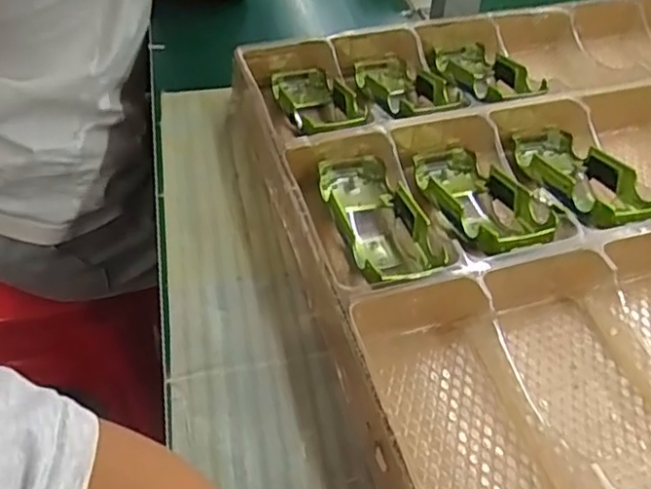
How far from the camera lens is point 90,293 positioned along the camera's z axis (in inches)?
29.13

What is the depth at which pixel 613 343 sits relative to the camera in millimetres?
391

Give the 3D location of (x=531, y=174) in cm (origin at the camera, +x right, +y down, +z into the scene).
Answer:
(15.6, -5.3, 48.4)

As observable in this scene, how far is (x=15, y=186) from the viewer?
0.64 m

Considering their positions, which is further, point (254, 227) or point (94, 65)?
point (94, 65)

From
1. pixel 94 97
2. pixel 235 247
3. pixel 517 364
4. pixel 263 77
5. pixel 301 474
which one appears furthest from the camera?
pixel 94 97

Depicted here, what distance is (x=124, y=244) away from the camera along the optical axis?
2.354 ft

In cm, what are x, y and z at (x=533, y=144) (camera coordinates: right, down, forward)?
(16.8, -8.0, 51.4)

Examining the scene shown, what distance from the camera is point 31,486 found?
25.7 cm

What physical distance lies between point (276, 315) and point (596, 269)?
0.20 metres

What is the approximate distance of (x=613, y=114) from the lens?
53.3 centimetres

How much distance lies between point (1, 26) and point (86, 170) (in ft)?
0.49

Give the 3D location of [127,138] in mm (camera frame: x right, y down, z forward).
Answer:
(-213, -114, 691)

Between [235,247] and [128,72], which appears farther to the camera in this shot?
[128,72]

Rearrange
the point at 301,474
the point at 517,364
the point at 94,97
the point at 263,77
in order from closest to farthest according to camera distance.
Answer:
1. the point at 301,474
2. the point at 517,364
3. the point at 263,77
4. the point at 94,97

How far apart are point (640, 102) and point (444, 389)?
326 millimetres

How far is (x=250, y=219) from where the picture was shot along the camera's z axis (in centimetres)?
46.9

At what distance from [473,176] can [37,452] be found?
0.36 meters

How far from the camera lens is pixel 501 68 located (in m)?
0.59

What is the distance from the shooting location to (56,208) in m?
0.66

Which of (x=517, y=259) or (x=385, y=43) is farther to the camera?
(x=385, y=43)

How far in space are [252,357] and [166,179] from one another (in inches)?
7.47

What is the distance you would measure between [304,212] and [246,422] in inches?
5.21
